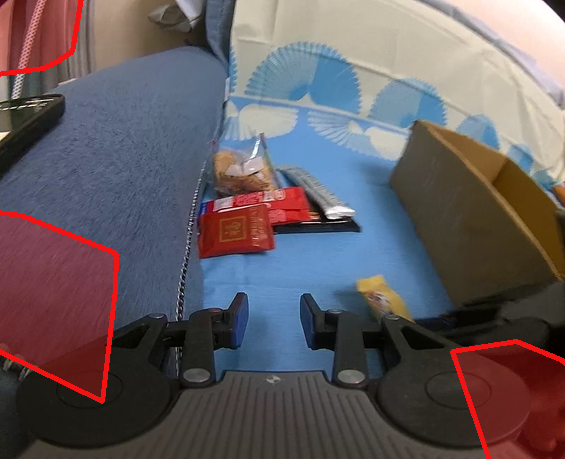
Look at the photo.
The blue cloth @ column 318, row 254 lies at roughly 280 mm from the camera.
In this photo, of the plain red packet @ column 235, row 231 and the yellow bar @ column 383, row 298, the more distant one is the plain red packet.
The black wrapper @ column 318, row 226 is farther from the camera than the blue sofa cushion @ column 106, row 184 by 196 mm.
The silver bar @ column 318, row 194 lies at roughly 324 mm from the camera.
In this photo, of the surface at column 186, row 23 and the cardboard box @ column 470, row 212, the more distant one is the surface at column 186, row 23.
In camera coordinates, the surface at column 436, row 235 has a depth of 298 mm.
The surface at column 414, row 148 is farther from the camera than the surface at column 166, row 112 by 173 mm.
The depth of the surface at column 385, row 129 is 592 mm.
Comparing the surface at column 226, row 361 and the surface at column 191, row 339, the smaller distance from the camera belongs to the surface at column 191, row 339.
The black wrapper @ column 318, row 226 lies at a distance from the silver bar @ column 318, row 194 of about 49 mm.
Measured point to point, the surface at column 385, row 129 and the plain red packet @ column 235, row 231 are 531 mm apart.
